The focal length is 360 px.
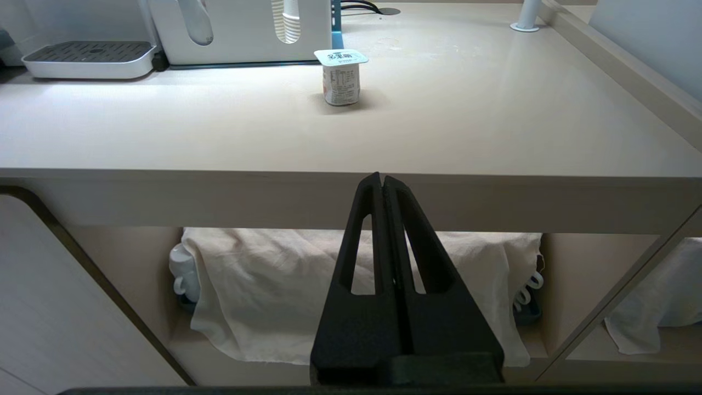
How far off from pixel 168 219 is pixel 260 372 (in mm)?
505

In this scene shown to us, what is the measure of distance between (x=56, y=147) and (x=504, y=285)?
745 mm

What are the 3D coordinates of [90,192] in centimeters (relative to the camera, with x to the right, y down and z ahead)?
(-31.8, -1.1, 42.9)

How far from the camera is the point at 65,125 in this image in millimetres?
468

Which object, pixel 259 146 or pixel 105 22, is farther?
pixel 105 22

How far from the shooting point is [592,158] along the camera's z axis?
16.18 inches

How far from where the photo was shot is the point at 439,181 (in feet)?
1.298

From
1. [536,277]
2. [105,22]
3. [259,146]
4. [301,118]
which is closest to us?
[259,146]

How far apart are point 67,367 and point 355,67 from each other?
91.3 centimetres

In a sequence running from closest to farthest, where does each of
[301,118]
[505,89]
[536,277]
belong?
[301,118] < [505,89] < [536,277]

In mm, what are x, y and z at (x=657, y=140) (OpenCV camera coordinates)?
(377, -75, 436)

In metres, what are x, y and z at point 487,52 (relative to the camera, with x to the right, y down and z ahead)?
(0.246, -0.272, 0.646)

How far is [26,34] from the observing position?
0.582 metres

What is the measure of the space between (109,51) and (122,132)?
0.752ft

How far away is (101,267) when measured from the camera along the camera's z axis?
1.830 ft

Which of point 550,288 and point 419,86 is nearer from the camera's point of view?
point 419,86

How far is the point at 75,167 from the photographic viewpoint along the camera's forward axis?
1.319ft

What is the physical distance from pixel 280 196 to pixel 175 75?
330 mm

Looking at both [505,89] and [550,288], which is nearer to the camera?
[505,89]

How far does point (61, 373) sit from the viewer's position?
2.720ft

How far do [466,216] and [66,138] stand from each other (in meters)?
0.510

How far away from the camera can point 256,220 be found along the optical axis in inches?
17.86

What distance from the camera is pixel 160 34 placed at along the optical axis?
1.857 feet
